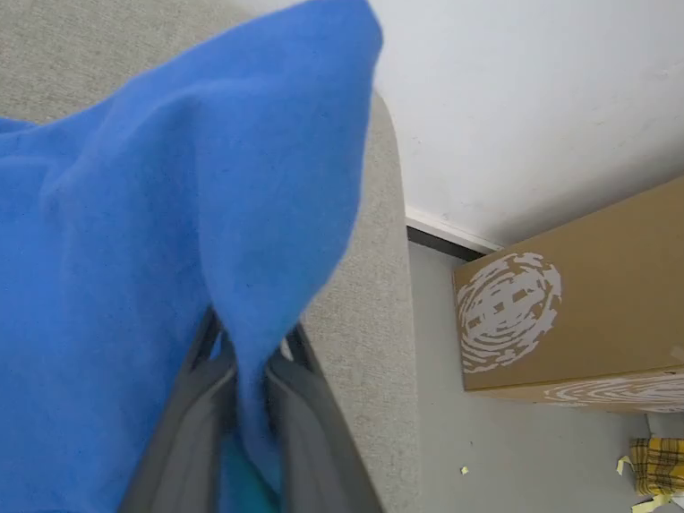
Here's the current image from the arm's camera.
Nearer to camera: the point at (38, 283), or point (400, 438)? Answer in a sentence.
Looking at the point at (38, 283) and point (400, 438), the camera sits closer to the point at (38, 283).
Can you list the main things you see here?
Blue cloth, gripper, grey surface, box, wall, floor
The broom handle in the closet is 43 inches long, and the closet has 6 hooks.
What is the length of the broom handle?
43 inches
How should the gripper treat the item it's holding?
Pinch it gently and lift slowly
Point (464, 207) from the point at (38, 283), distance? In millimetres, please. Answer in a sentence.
A straight line from point (464, 207) to the point at (38, 283) would be 708 millimetres long.
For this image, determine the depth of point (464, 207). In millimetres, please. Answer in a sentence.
The depth of point (464, 207) is 763 millimetres.
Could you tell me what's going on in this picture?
A dark two-fingered gripper is pinching a blue cloth above a grey textured surface, with a brown cardboard box on the floor beside a white wall.
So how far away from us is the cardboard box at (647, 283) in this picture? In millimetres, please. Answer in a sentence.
From the look of it, the cardboard box at (647, 283) is 626 millimetres from the camera.
